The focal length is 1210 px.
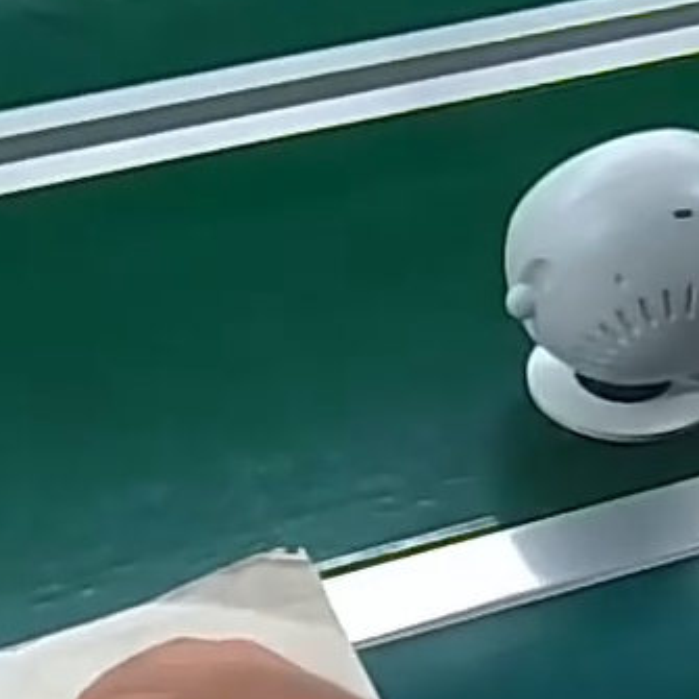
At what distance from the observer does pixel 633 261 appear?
20.62 inches

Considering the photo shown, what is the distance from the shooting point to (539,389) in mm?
607

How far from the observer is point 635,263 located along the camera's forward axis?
524mm

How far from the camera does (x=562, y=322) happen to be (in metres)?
0.547

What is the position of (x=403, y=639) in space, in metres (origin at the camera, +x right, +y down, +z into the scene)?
(0.022, 0.118, 0.482)

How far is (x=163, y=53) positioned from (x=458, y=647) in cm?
88.4

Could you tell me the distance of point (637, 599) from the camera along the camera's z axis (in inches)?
20.21

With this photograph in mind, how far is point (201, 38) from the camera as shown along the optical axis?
4.080 feet

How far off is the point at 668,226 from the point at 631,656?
0.591 ft

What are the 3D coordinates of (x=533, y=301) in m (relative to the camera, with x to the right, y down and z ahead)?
(0.082, -0.020, 0.553)

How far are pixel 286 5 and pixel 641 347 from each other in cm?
82.3

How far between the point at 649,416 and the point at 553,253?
4.13 inches

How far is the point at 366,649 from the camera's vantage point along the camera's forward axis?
0.476m

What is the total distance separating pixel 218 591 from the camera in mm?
499

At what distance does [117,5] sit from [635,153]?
0.799 m

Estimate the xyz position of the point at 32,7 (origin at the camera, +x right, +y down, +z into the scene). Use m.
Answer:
(-0.304, -0.324, 1.195)

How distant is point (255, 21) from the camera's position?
4.121ft
